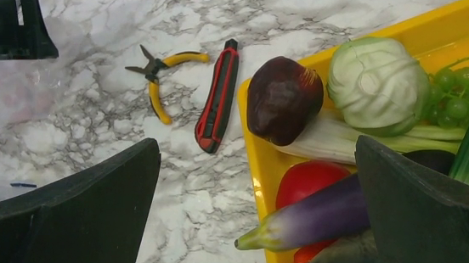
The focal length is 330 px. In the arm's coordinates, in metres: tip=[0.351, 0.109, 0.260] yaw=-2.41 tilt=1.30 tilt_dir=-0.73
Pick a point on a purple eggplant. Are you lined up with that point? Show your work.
Purple eggplant: pixel (332, 213)
Where the gripper would land if lowered vertically: (327, 189)
Offset right in the image ≈ 0.003 m
Offset up in the image ≈ -0.019 m
Image right, in the arm's axes = (cos(yaw), sin(yaw)) = (cos(-2.41), sin(-2.41)) = (-0.744, -0.668)
Image up, in the arm's axes = (-sin(yaw), cos(yaw)) = (0.668, -0.744)
Move = offset right × image right + offset up × image up = 0.003 × (-0.744, -0.668) + (-0.019) × (0.668, -0.744) = (-0.015, 0.012) m
New position = tip + move = (0.351, 0.109) + (-0.015, 0.012) = (0.336, 0.121) m
Distance to move = √((-0.015)² + 0.012²) = 0.019 m
Lined up (within 0.02 m)? 0.019 < 0.02, so yes
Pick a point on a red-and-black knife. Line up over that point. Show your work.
Red-and-black knife: pixel (211, 125)
Where the gripper would land if lowered vertically: (327, 189)
Offset right in the image ≈ -0.159 m
Offset up in the image ≈ 0.103 m
Image right, in the arm's axes = (cos(yaw), sin(yaw)) = (cos(-2.41), sin(-2.41)) = (-0.744, -0.668)
Image up, in the arm's axes = (-sin(yaw), cos(yaw)) = (0.668, -0.744)
Move = offset right × image right + offset up × image up = -0.159 × (-0.744, -0.668) + 0.103 × (0.668, -0.744) = (0.187, 0.030) m
New position = tip + move = (0.351, 0.109) + (0.187, 0.030) = (0.538, 0.139) m
Distance to move = √(0.187² + 0.030²) = 0.189 m
Lined up to begin with (within 0.02 m)? 0.189 ≥ 0.02, so no
